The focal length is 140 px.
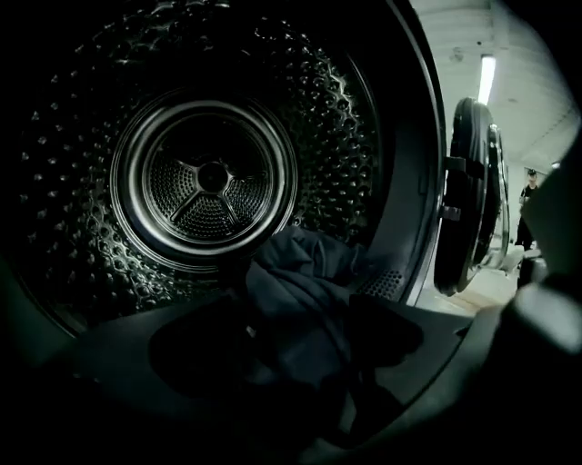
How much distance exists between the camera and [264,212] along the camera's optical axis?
1.613 feet

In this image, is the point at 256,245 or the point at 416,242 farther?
the point at 256,245

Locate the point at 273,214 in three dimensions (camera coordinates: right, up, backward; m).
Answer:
(-0.066, 0.061, -0.496)

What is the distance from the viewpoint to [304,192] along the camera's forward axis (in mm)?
488

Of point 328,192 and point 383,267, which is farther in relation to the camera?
point 328,192

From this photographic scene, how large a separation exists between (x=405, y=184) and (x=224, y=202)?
45.8 centimetres

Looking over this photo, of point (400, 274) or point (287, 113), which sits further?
point (287, 113)

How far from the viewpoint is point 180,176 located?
317mm

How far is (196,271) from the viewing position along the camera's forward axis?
376 millimetres

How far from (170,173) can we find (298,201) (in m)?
0.43

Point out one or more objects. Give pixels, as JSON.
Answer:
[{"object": "dark garment", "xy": [300, 300]}]

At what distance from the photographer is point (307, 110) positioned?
31.3 centimetres

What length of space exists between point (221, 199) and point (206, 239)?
5.44 inches

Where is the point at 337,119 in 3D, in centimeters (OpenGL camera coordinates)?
(11.8, 28.3, -27.9)

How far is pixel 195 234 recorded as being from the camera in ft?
1.26

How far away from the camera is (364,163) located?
0.29 meters

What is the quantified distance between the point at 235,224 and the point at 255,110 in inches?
15.44

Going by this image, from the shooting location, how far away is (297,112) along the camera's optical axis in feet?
1.10
